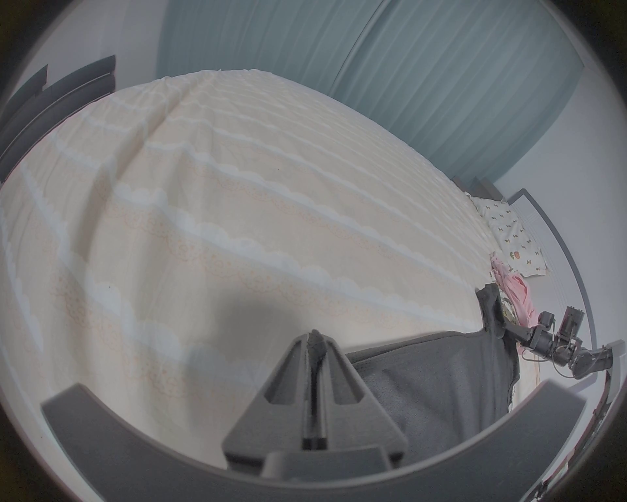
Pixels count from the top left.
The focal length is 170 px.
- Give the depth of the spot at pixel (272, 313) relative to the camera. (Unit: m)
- Maybe 0.105 m.
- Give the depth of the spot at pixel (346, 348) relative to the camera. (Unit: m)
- Maybe 0.111 m.
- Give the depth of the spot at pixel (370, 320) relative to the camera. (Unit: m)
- Maybe 0.132 m.
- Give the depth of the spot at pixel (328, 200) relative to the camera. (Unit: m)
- Maybe 0.190 m.
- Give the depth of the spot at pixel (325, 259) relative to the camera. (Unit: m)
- Maybe 0.145 m.
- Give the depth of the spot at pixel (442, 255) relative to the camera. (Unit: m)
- Maybe 0.252 m.
